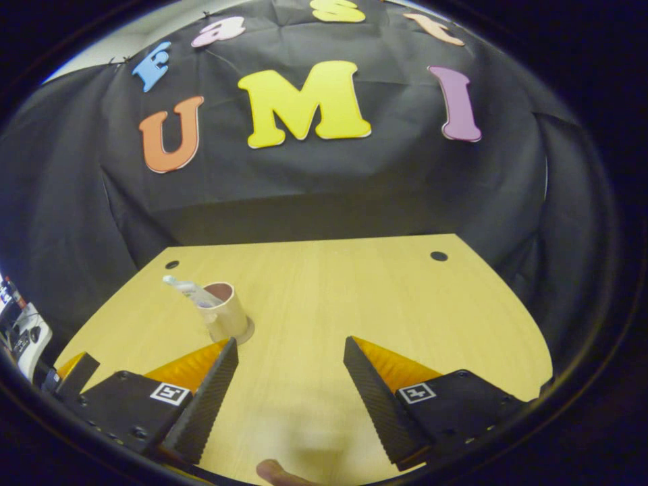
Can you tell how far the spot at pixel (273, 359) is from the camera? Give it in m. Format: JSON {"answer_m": 0.295}
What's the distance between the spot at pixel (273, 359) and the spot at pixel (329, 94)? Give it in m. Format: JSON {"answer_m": 0.704}
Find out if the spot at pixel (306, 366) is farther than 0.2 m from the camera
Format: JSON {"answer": true}
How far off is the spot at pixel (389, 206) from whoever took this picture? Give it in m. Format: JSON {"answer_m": 0.605}
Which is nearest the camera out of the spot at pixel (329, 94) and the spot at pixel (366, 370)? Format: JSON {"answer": "spot at pixel (366, 370)"}
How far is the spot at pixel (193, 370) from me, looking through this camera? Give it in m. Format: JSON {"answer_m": 0.081}
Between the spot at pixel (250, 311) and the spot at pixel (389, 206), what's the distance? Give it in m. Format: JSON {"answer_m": 0.486}
